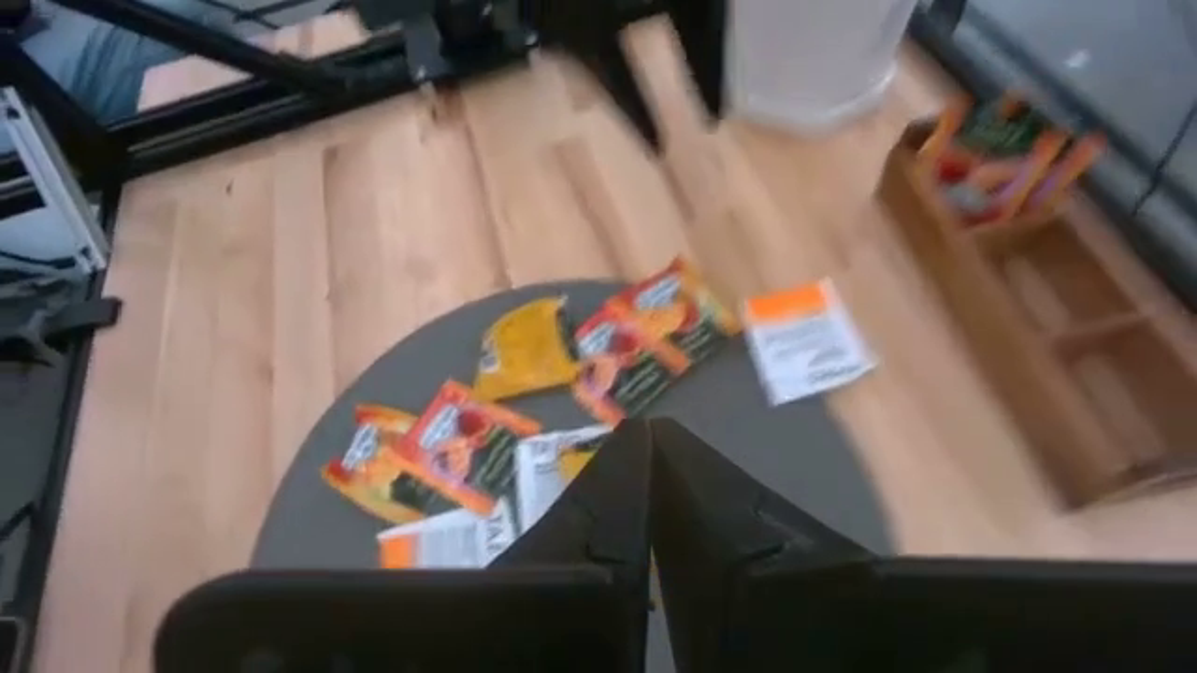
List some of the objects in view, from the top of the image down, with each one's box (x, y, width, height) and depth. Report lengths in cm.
white plastic container: [726, 0, 192, 133]; 43.2 cm
red and orange packet: [918, 93, 187, 131]; 37.3 cm
wooden box: [879, 125, 318, 380]; 34.5 cm
red and orange packet: [612, 256, 129, 109]; 40.8 cm
white and orange packet: [744, 279, 131, 127]; 38.7 cm
round gray mat: [252, 282, 638, 286]; 35.4 cm
yellow packet: [473, 297, 105, 105]; 40.2 cm
red and orange packet: [574, 303, 116, 121]; 39.2 cm
red and orange packet: [395, 381, 146, 135]; 37.8 cm
yellow packet: [322, 406, 138, 117]; 37.1 cm
white and orange packet: [378, 499, 138, 71]; 35.2 cm

